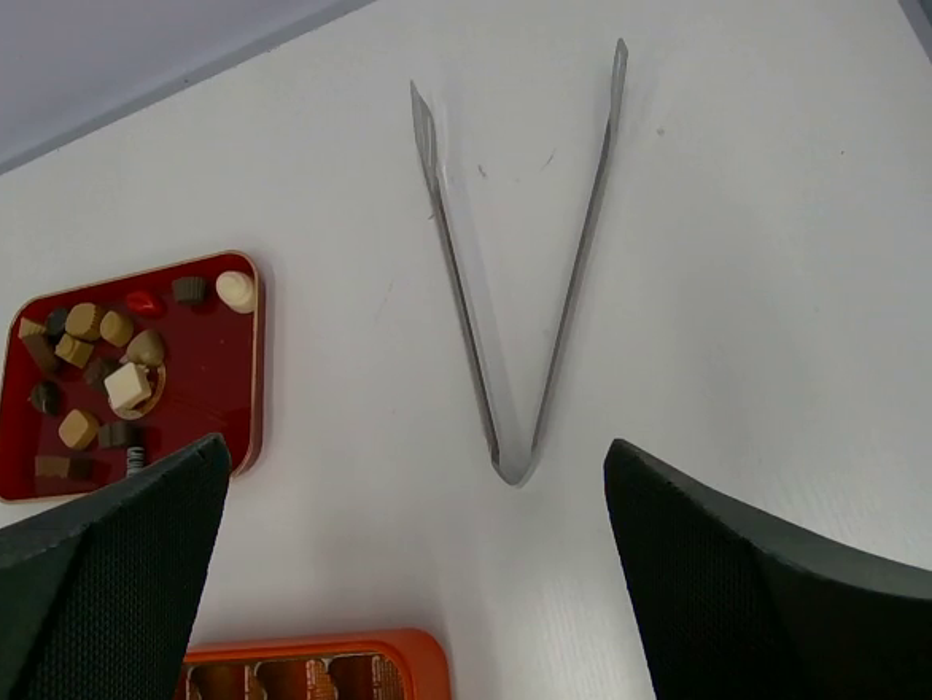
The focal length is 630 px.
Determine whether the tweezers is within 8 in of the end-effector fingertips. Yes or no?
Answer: no
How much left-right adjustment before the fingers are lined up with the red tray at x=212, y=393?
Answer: 5.9 in to the left
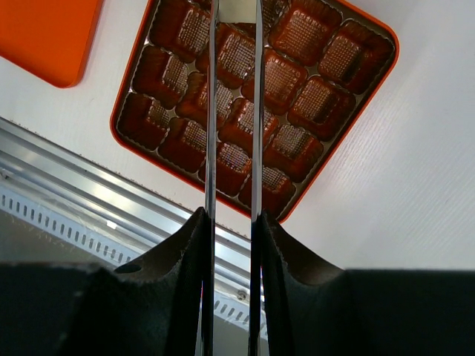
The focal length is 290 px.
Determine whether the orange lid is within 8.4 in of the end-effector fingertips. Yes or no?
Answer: no
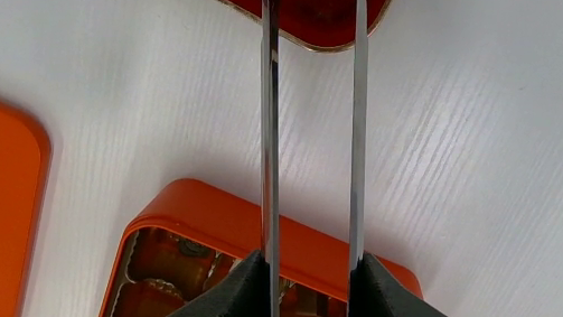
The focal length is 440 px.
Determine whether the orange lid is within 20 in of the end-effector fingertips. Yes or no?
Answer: yes
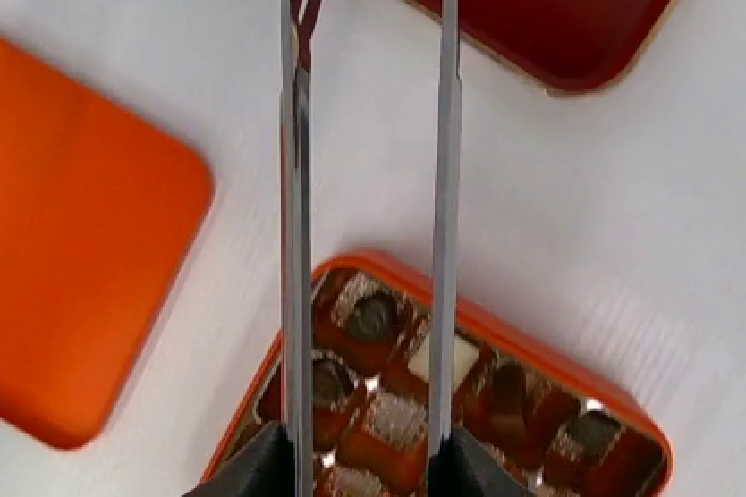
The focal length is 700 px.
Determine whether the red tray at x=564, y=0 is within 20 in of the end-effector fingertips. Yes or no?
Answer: yes
